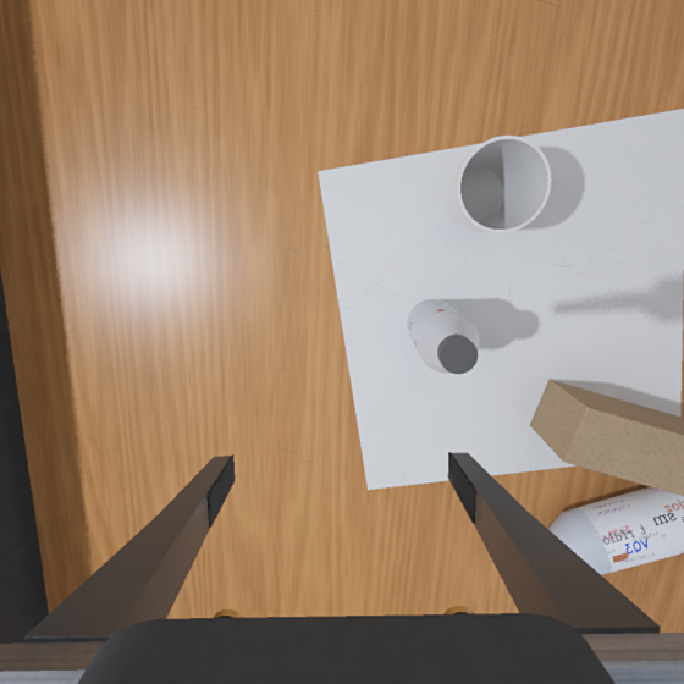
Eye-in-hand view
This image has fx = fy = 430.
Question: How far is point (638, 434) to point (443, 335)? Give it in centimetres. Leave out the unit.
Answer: 21.8

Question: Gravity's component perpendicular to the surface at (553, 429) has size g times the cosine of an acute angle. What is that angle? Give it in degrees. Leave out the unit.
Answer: 90

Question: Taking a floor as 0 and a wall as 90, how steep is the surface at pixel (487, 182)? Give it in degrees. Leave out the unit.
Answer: 0

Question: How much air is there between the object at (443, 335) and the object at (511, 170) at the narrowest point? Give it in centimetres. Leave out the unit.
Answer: 7.3

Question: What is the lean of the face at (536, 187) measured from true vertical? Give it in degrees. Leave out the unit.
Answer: 2

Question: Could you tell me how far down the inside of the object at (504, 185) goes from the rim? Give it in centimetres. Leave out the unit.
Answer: 9.0

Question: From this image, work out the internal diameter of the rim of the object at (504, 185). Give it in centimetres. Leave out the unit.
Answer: 7.0

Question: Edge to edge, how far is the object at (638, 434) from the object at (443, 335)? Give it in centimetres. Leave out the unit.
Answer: 12.0

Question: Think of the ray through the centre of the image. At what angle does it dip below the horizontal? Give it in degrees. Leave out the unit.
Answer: 77

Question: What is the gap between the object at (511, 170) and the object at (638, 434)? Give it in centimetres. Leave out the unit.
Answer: 17.9

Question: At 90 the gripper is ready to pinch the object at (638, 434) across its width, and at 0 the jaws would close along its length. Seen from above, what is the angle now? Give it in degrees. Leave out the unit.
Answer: 17

